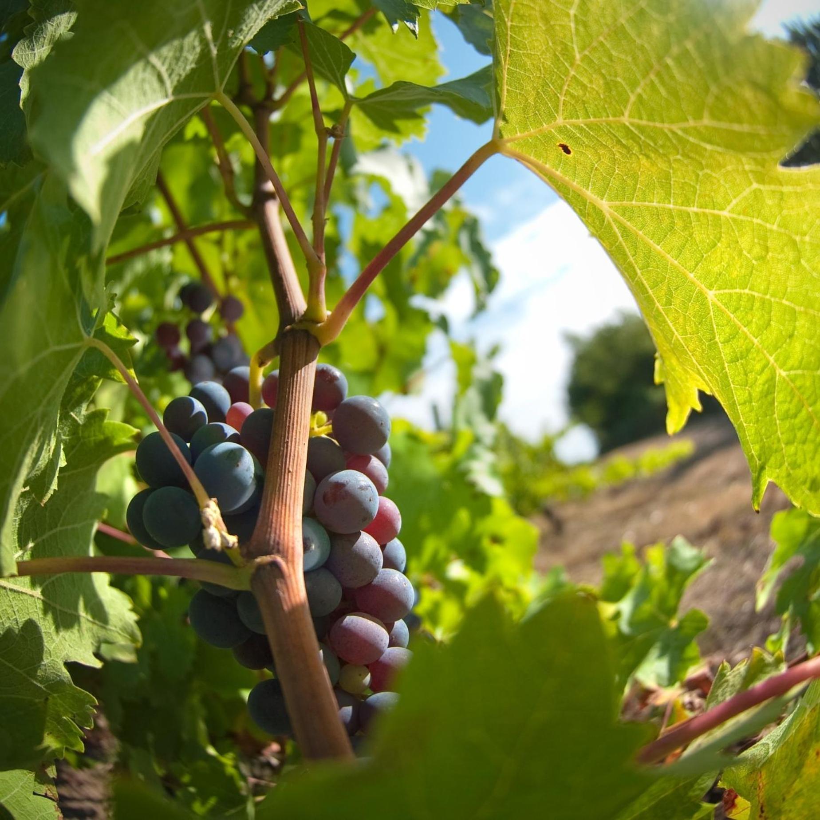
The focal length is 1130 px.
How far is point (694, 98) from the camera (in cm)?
26.6
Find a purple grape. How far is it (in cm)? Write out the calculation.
Location: (228, 475)
Edges: (212, 444), (242, 506)
Apparent size = sqrt((242 - 212)**2 + (506 - 444)**2) = 69 px
True size ~ 1.5 cm
Depth = focal length * true size / apparent size = 1130 * 1.5 / 69 = 24.6 cm
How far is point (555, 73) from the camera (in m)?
0.280
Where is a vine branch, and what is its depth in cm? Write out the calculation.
Location: (289, 490)
Edges: (264, 106), (308, 755)
Apparent size = sqrt((308 - 264)**2 + (755 - 106)**2) = 650 px
True size ~ 13.9 cm
Depth = focal length * true size / apparent size = 1130 * 13.9 / 650 = 24.2 cm
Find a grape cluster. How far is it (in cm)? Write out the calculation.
Location: (330, 535)
Edges: (212, 381), (383, 709)
Apparent size = sqrt((383 - 212)**2 + (709 - 381)**2) = 370 px
True size ~ 8.9 cm
Depth = focal length * true size / apparent size = 1130 * 8.9 / 370 = 27.2 cm
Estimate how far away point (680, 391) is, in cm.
33.2
